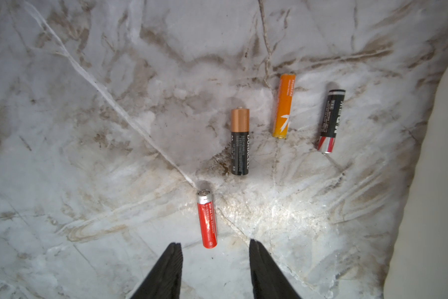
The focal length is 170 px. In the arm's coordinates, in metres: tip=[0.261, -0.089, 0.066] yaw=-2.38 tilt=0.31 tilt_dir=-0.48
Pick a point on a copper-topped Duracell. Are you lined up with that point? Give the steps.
Copper-topped Duracell: pixel (240, 114)
Spot straight below the gripper: (223, 202)
Offset right in the image ≈ 0.013 m
Offset up in the image ≈ 0.073 m
Image right, in the arm's axes = (cos(yaw), sin(yaw)) = (cos(-2.38), sin(-2.38)) = (-0.724, -0.690)
Image up, in the arm's axes = (-sin(yaw), cos(yaw)) = (0.690, -0.724)
Move = offset right · image right + offset up · image up = 0.013 · (-0.724, -0.690) + 0.073 · (0.690, -0.724) = (0.041, -0.062) m
Goal = tip + move = (0.261, -0.089) + (0.041, -0.062) = (0.302, -0.151) m
Length of the move = √(0.041² + (-0.062)²) = 0.074 m
Lined up (within 0.02 m)? 0.074 ≥ 0.02, so no
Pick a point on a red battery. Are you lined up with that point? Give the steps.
Red battery: pixel (203, 196)
Spot straight below the gripper: (223, 202)
Offset right in the image ≈ -0.017 m
Offset up in the image ≈ 0.008 m
Image right, in the arm's axes = (cos(yaw), sin(yaw)) = (cos(-2.38), sin(-2.38)) = (-0.724, -0.690)
Image up, in the arm's axes = (-sin(yaw), cos(yaw)) = (0.690, -0.724)
Move = offset right · image right + offset up · image up = -0.017 · (-0.724, -0.690) + 0.008 · (0.690, -0.724) = (0.018, 0.006) m
Goal = tip + move = (0.261, -0.089) + (0.018, 0.006) = (0.279, -0.083) m
Length of the move = √(0.018² + 0.006²) = 0.019 m
Lined up (within 0.02 m)? 0.019 < 0.02, so yes
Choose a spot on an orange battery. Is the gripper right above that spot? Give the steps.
Orange battery: pixel (288, 78)
Spot straight below the gripper: (223, 202)
Offset right in the image ≈ 0.047 m
Offset up in the image ≈ 0.097 m
Image right, in the arm's axes = (cos(yaw), sin(yaw)) = (cos(-2.38), sin(-2.38)) = (-0.724, -0.690)
Image up, in the arm's axes = (-sin(yaw), cos(yaw)) = (0.690, -0.724)
Move = offset right · image right + offset up · image up = 0.047 · (-0.724, -0.690) + 0.097 · (0.690, -0.724) = (0.033, -0.103) m
Goal = tip + move = (0.261, -0.089) + (0.033, -0.103) = (0.294, -0.192) m
Length of the move = √(0.033² + (-0.103)²) = 0.108 m
Lined up (within 0.02 m)? 0.108 ≥ 0.02, so no
